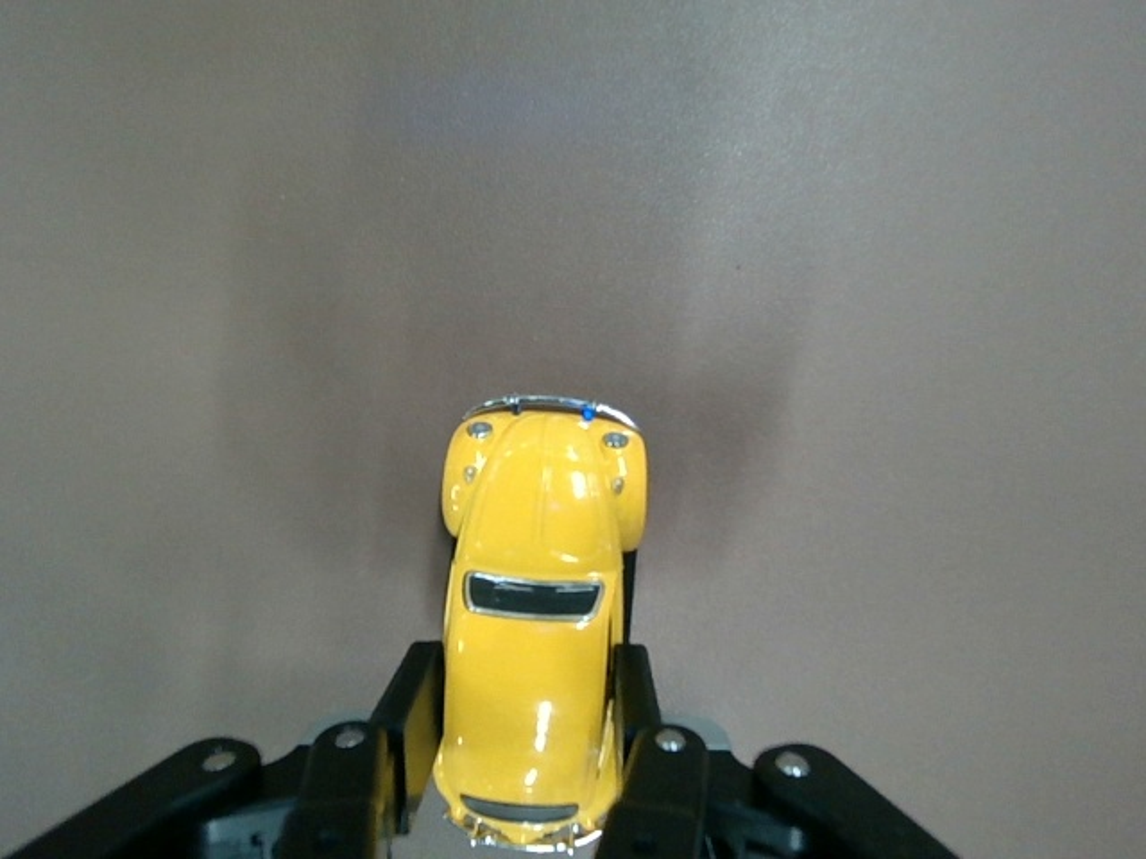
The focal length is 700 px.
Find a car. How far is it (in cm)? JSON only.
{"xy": [547, 473], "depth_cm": 14.7}
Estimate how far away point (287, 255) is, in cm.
16.5
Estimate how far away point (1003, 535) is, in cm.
17.3
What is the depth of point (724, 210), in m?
0.16
